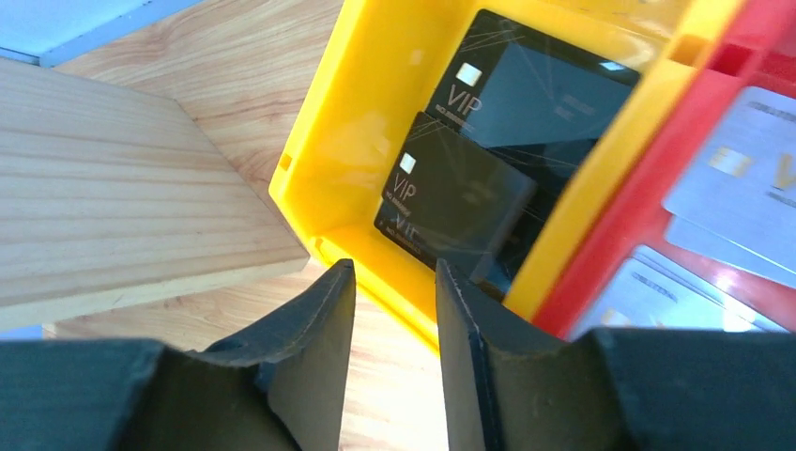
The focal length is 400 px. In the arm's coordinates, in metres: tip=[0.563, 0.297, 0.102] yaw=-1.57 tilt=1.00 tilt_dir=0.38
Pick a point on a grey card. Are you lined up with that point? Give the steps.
Grey card: pixel (733, 192)
Spot straight below the gripper: (458, 258)
Offset right in the image ≈ 0.116 m
Offset up in the image ≈ 0.029 m
Image right, in the arm's axes = (cos(yaw), sin(yaw)) = (cos(-1.57), sin(-1.57)) = (0.001, -1.000)
Image up, in the arm's axes = (-sin(yaw), cos(yaw)) = (1.000, 0.001)
Move = offset right × image right + offset up × image up = 0.116 × (0.001, -1.000) + 0.029 × (1.000, 0.001) = (0.029, -0.116) m
Target = tip + move = (0.563, 0.297) + (0.029, -0.116) = (0.592, 0.181) m
Length of the move = √(0.029² + (-0.116)²) = 0.120 m
Lined up (within 0.02 m)? 0.120 ≥ 0.02, so no
